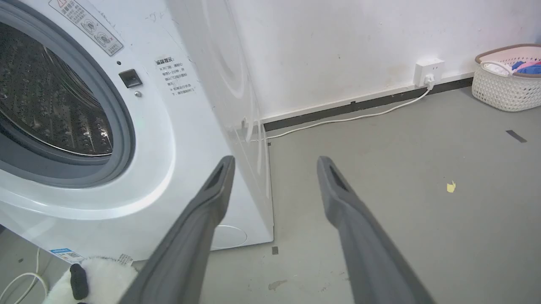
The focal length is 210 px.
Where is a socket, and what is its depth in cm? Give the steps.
Position in the image: (429, 66)
Edges: (414, 72), (442, 72)
Apparent span = 442 - 414 = 28 px
True span ~ 11.3 cm
Depth = focal length * true span / apparent span = 210 * 11.3 / 28 = 84.8 cm
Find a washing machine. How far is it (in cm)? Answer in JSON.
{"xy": [128, 98], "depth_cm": 30.3}
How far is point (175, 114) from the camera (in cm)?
29.9
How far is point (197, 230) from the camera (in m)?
0.075
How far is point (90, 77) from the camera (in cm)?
27.7
